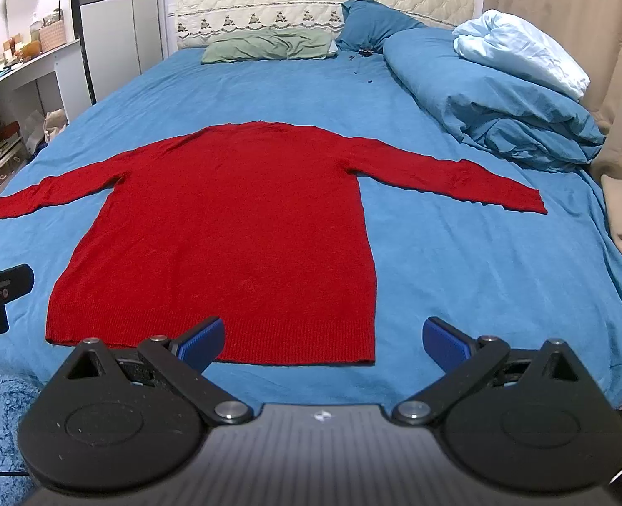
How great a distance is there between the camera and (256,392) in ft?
0.931

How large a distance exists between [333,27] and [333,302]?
1.701m

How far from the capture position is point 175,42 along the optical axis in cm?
151.1

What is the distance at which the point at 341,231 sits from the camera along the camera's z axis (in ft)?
1.503

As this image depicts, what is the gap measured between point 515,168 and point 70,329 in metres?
0.934

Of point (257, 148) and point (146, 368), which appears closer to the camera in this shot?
point (146, 368)

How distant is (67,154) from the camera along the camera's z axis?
2.216 feet

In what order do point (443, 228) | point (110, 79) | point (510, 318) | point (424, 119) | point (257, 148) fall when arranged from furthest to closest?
1. point (110, 79)
2. point (424, 119)
3. point (257, 148)
4. point (443, 228)
5. point (510, 318)

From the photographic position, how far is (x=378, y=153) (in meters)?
0.613

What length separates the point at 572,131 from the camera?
1.799 feet

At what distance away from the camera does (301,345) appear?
323mm

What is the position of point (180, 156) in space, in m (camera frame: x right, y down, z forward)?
(-0.290, -0.214, 0.622)

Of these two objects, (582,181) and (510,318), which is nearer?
(510,318)

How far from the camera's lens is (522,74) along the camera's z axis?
55.1 centimetres

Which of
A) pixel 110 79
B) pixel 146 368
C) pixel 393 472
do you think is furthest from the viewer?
pixel 110 79

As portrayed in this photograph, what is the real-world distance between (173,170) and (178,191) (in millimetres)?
91

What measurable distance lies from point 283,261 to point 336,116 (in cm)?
59.2

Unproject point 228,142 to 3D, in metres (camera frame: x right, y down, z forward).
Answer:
(-0.191, -0.252, 0.664)

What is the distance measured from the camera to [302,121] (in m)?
0.790

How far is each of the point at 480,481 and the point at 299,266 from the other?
1.223 feet

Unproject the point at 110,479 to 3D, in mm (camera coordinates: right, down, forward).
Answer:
(-35, 39, 34)

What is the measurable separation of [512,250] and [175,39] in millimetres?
2107

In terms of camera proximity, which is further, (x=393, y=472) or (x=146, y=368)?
(x=146, y=368)
